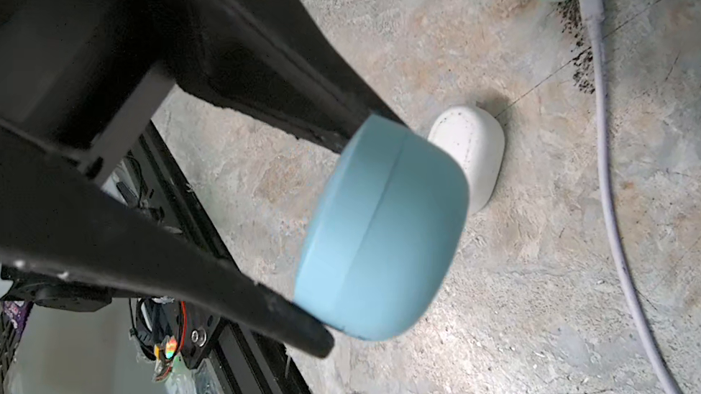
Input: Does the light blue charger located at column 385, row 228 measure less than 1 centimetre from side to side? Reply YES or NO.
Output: NO
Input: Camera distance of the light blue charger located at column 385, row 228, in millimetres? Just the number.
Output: 86
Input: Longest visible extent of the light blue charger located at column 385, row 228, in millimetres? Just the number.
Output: 38
